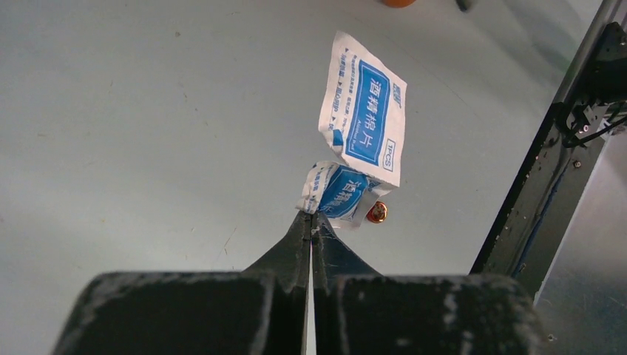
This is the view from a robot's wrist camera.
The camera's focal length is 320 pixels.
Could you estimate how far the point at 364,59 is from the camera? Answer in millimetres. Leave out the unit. 126
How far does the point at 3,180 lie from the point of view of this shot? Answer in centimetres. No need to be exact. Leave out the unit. 26
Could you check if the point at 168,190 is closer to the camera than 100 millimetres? No.
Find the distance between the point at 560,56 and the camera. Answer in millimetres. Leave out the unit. 477
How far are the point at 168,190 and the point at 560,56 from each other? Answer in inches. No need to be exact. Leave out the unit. 23
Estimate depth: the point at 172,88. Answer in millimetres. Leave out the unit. 297
